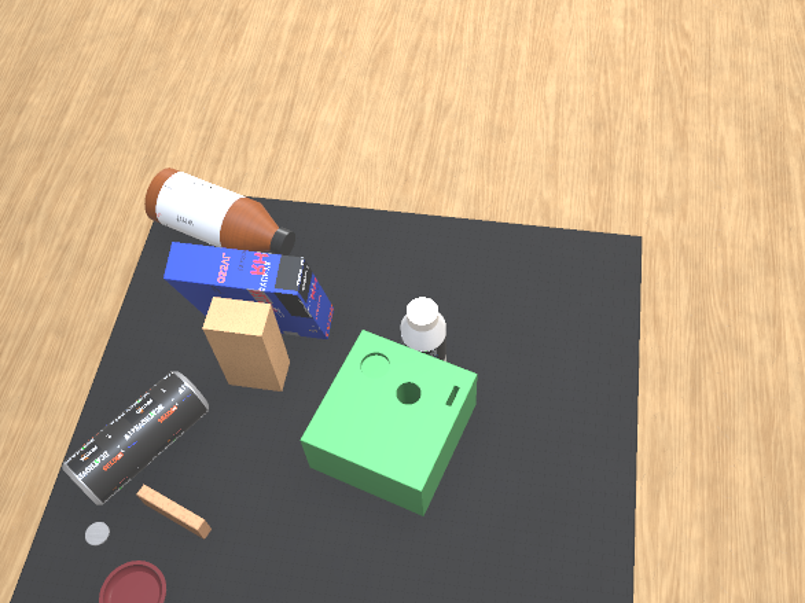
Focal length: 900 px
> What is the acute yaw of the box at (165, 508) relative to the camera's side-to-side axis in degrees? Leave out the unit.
30
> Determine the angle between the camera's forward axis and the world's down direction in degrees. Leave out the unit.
32
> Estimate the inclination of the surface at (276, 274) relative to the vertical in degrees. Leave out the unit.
75
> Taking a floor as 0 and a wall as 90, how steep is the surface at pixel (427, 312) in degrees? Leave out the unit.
1
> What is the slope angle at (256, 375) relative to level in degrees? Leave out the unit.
90
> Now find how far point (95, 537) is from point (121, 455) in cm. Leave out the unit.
8
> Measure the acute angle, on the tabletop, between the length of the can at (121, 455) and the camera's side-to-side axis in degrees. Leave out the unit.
47
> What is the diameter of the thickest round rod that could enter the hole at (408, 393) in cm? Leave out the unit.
2
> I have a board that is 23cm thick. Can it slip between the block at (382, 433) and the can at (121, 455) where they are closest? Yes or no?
no
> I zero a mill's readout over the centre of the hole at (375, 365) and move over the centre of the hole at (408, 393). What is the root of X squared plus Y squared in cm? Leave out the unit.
4
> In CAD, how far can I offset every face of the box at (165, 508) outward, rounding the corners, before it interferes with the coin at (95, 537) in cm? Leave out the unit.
4
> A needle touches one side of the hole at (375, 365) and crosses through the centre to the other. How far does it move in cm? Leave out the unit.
3
